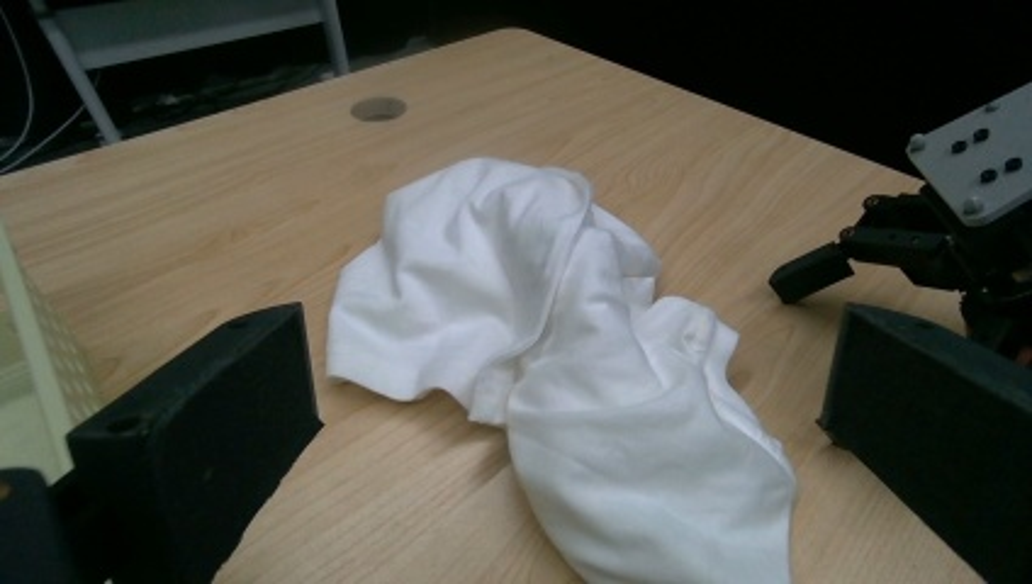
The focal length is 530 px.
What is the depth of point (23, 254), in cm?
32.1
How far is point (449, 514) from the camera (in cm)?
21.7
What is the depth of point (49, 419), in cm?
15.0
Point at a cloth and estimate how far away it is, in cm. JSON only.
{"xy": [573, 366], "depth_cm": 21.3}
